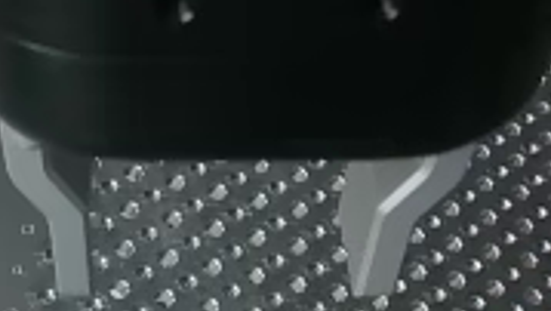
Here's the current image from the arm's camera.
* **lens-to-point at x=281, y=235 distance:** 44 cm
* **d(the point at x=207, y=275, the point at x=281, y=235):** 4 cm
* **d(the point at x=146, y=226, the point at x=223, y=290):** 4 cm
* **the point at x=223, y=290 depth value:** 41 cm
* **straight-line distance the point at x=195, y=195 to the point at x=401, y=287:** 11 cm
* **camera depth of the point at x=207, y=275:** 41 cm
